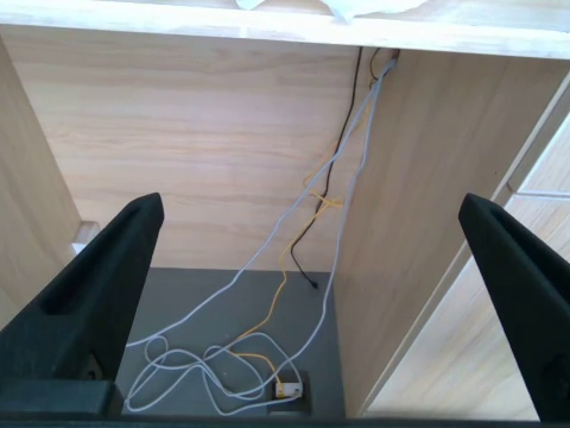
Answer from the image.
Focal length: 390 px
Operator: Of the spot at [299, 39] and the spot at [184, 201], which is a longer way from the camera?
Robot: spot at [184, 201]
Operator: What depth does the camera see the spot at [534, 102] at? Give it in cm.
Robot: 35.6
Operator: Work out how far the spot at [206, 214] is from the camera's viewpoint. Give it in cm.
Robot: 112.2
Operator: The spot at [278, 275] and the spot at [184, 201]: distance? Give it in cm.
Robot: 38.1
